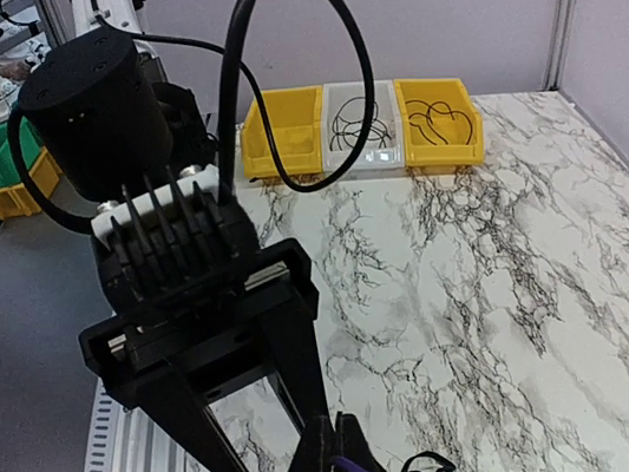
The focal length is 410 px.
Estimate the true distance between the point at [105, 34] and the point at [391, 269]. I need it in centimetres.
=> 40.6
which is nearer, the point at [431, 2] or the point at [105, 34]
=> point at [105, 34]
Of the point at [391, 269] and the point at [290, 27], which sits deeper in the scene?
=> point at [290, 27]
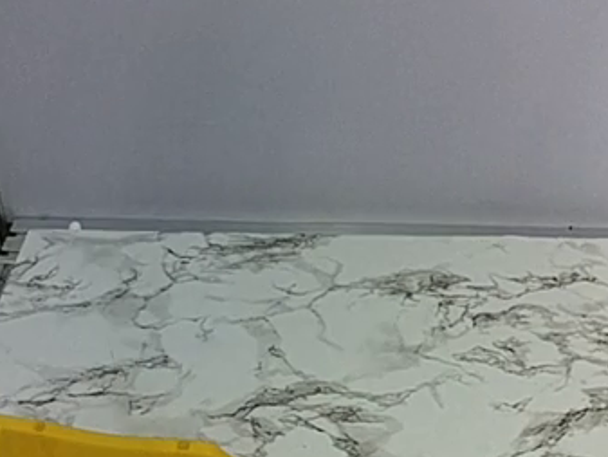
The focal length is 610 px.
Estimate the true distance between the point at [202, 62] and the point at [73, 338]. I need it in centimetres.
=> 25.9
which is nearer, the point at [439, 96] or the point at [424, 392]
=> point at [424, 392]
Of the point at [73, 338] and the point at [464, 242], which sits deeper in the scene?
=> point at [464, 242]
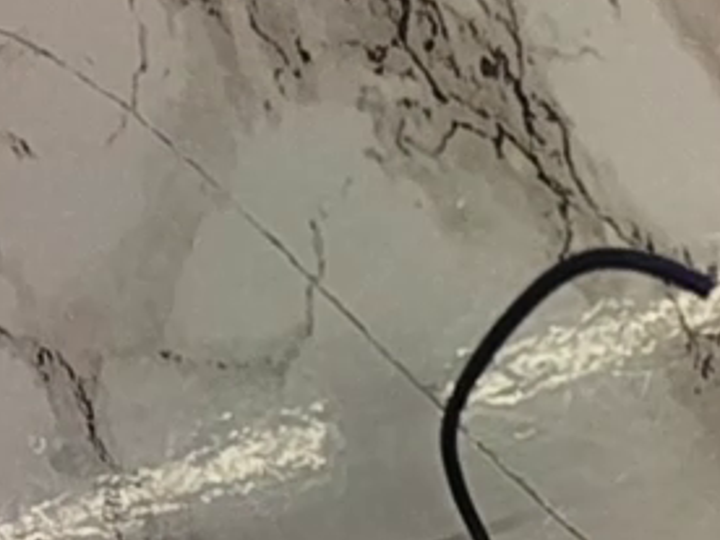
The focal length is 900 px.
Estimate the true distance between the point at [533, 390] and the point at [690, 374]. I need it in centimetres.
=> 2.3
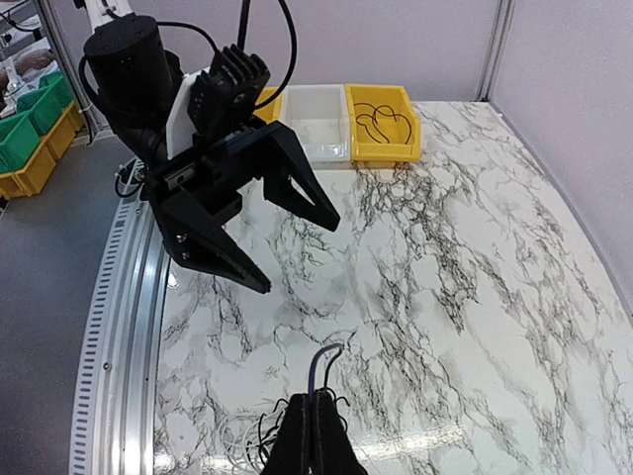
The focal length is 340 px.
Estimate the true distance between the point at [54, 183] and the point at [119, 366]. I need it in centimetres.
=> 50.1
